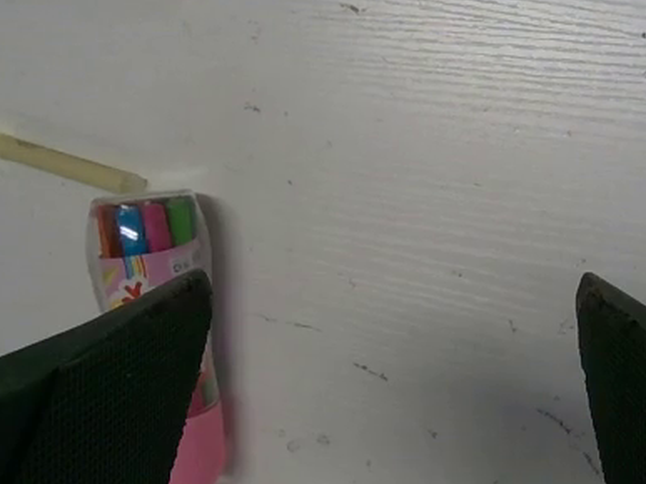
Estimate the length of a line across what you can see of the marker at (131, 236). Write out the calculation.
Real size ≈ 1.9 cm
Opposite edges: (126, 206), (135, 253)
Size in the image = √((135 − 126)² + (253 − 206)²) = 48 px
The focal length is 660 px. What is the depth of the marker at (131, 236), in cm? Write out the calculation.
Distance from the camera = focal length × real size / size in the image = 660 × 1.9 / 48 = 26.1 cm
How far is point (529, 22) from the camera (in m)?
0.254
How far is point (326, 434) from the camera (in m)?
0.289
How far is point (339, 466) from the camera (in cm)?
28.9
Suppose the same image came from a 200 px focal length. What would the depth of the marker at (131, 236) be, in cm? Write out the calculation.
Distance from the camera = focal length × real size / size in the image = 200 × 1.9 / 48 = 7.9 cm
